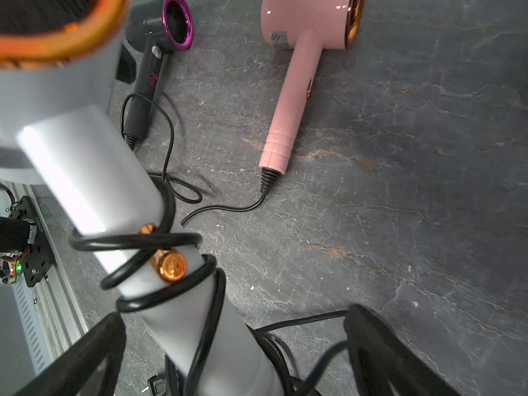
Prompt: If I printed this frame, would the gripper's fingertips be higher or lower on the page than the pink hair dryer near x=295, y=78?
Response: lower

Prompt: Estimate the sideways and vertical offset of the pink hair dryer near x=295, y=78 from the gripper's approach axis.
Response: 7.6 cm to the right, then 8.5 cm up

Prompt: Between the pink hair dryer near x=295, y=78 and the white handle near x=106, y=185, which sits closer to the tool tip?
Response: white handle

